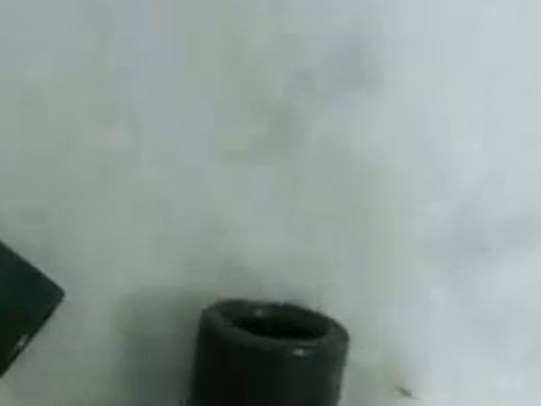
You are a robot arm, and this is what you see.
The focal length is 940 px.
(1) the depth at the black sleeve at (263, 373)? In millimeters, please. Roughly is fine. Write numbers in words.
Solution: one hundred sixteen millimetres
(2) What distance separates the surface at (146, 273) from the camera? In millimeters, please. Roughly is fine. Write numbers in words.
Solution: one hundred twenty-one millimetres
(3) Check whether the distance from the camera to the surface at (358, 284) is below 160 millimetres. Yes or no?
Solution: yes
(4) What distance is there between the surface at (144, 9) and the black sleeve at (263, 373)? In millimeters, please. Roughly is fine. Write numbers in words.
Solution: forty-six millimetres
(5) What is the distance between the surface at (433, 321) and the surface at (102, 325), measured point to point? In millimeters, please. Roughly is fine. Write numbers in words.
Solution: forty-three millimetres
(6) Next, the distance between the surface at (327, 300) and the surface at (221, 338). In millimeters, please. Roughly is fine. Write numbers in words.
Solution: fifteen millimetres
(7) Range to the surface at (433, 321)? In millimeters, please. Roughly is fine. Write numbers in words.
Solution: one hundred twenty-one millimetres
